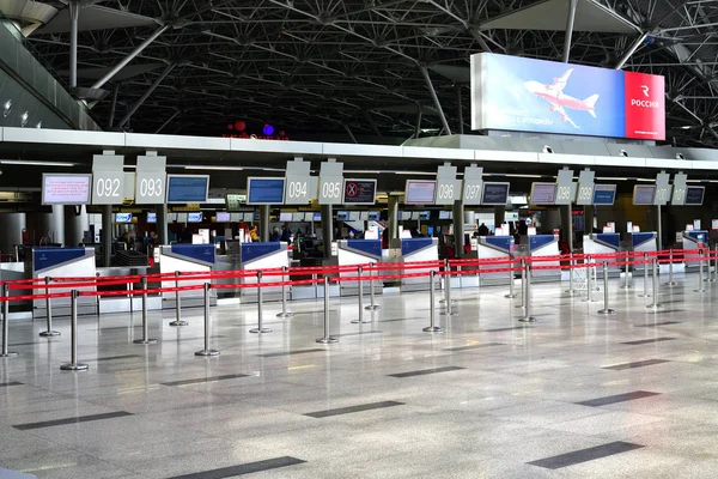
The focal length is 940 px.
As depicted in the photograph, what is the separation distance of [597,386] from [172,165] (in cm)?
1719

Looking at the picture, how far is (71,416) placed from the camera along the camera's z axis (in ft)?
28.1

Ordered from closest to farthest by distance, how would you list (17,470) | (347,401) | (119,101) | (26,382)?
(17,470) < (347,401) < (26,382) < (119,101)

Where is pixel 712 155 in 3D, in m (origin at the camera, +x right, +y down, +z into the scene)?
(13.60, -3.25, 36.22)

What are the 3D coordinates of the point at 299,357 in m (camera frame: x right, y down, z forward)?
(-0.79, 1.57, 12.56)

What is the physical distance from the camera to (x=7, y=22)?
74.4ft

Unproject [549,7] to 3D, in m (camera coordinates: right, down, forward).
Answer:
(7.70, -9.35, 38.00)

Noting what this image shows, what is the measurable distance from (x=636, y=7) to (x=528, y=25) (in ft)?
17.8

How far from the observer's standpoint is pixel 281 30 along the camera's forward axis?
155 feet

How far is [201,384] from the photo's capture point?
10.3m

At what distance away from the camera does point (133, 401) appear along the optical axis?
30.6ft

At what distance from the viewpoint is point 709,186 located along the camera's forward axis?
44938mm

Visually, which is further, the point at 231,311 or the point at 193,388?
the point at 231,311

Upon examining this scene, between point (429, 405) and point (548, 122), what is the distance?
77.6 ft

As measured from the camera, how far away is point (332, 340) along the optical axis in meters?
14.3

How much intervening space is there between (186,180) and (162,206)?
1863 mm

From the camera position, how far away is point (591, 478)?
5.96m

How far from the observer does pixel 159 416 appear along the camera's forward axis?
8516mm

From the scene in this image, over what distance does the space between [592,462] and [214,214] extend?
1657 inches

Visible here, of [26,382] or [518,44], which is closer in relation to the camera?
[26,382]

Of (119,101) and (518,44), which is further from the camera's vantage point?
(119,101)

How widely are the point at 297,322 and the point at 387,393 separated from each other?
829 cm

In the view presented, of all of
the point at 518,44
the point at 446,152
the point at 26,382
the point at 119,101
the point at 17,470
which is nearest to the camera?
the point at 17,470
